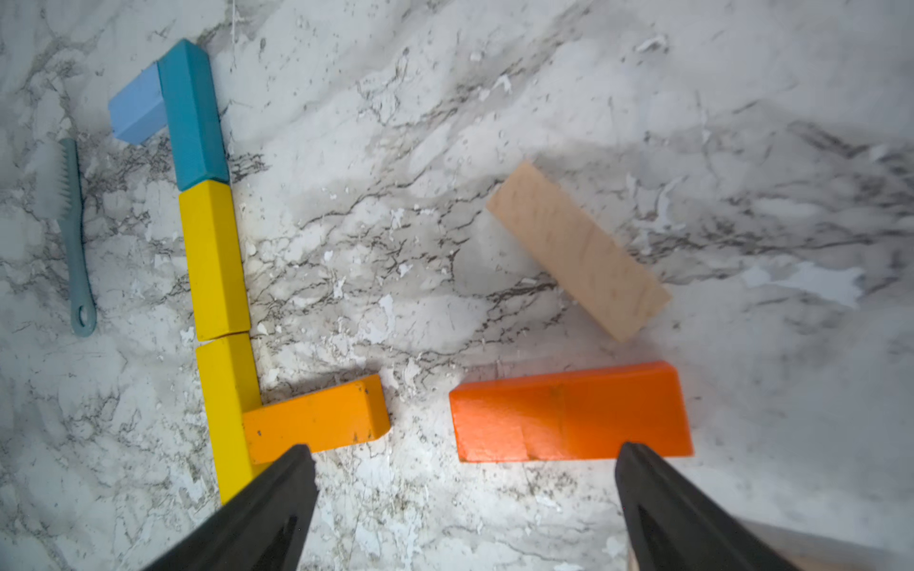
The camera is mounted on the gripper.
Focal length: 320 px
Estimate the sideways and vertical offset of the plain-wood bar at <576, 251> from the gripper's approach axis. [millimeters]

Right by 45 mm and up by 42 mm.

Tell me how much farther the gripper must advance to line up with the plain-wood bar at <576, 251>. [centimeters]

5.5 cm.

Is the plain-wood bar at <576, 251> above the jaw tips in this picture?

Yes.

